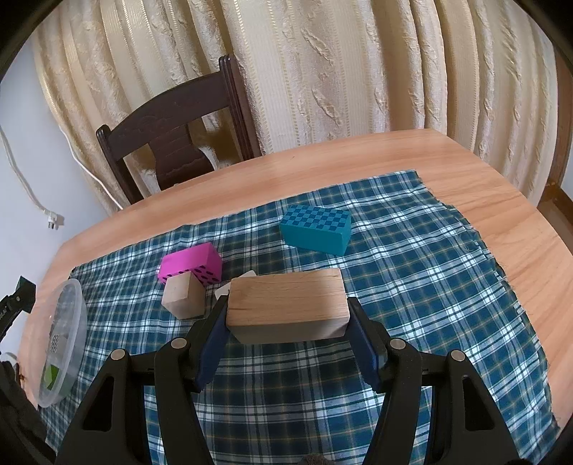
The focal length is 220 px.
Operator: What depth does the camera see the point at [394, 166] at? Roughly is fine. Reply in plain English.
Robot: The point at [394, 166] is at a depth of 28 cm.
Operator: How far is it from the point at [331, 297] over to the point at [465, 143]? Roughly is fine. Reply in plain English.
Robot: The distance of the point at [331, 297] from the point at [465, 143] is about 78 cm.
Operator: From where this photo was taken, how far away is the point at [331, 297]? Roughly is fine. Reply in plain English.
Robot: Looking through the camera, the point at [331, 297] is about 10 cm away.
Operator: what is distance of the point at [371, 395] to the camera
Roughly is fine. Reply in plain English.
Robot: Looking through the camera, the point at [371, 395] is about 11 cm away.
Operator: The point at [150, 288] closer than 35 cm to the lens? Yes or no?
Robot: yes
Operator: How far is it from the point at [371, 395] over to the point at [394, 166]? Roughly is fine. Reply in plain English.
Robot: The distance from the point at [371, 395] to the point at [394, 166] is 29 cm.
Operator: Range to the point at [465, 143]? Roughly is fine. Reply in plain English.
Robot: Looking through the camera, the point at [465, 143] is about 50 cm away.
